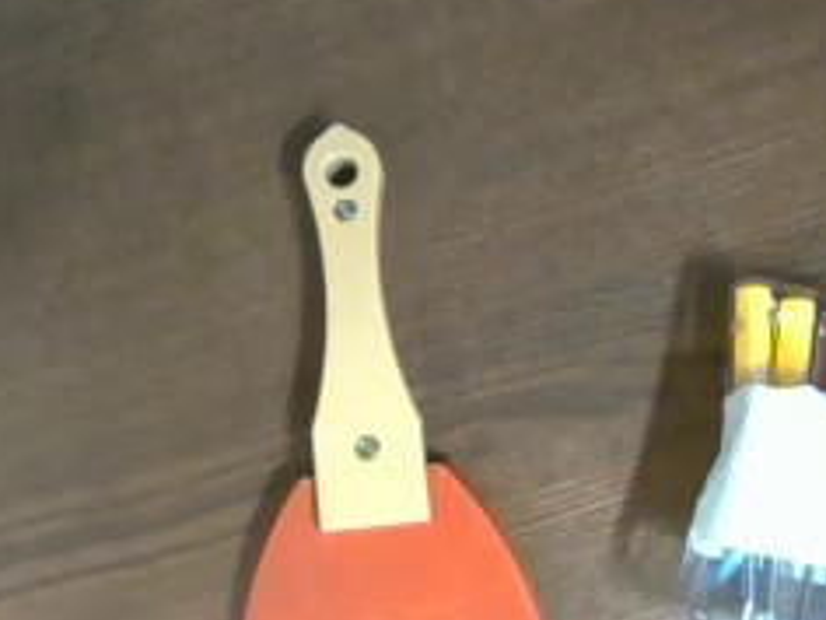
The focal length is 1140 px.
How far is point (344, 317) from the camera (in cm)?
36.1
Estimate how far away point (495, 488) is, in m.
0.37
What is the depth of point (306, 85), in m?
0.39
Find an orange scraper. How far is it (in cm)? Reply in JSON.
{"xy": [393, 607], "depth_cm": 35.2}
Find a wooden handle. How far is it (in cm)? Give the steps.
Location: (369, 460)
Edges: (339, 127), (375, 528)
Size in pixels = √((375 - 339)² + (528 - 127)²) = 403 px
True size ≈ 12.9 cm
Depth = focal length × true size / size in pixels = 1140 × 12.9 / 403 = 36.5 cm
